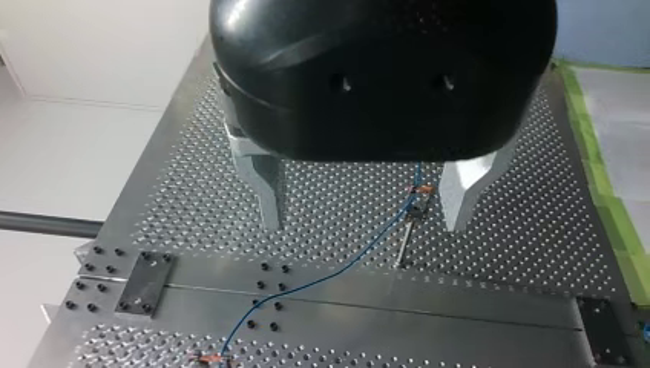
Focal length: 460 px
Prompt: the depth at the spot at (16, 137)? Round it.
Response: 1.8 meters

Prompt: Is the spot at (92, 132) farther from the camera than the spot at (6, 331), or is it the other way around?
Response: The spot at (92, 132)

Prompt: Compute the depth of the spot at (198, 170) in camera coordinates. Round it.
Response: 0.8 meters

Prompt: Checking: how far is the spot at (85, 40) from my camera right now? Round it.
Response: 1.7 meters

Prompt: Need the closer of the spot at (313, 236) and the spot at (567, 97) to the camera.
Response: The spot at (313, 236)

